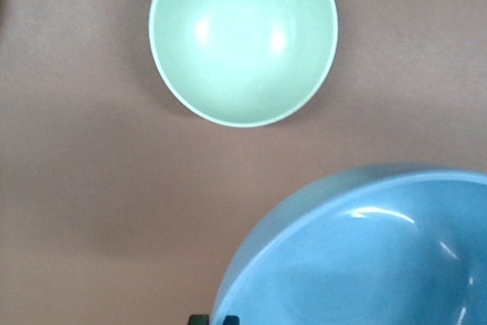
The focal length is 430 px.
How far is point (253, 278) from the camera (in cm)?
18.0
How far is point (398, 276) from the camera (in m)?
0.190
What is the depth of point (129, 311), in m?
0.424
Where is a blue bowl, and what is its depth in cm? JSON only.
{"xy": [419, 285], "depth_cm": 19.0}
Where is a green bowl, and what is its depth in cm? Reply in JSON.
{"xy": [242, 23], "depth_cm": 34.6}
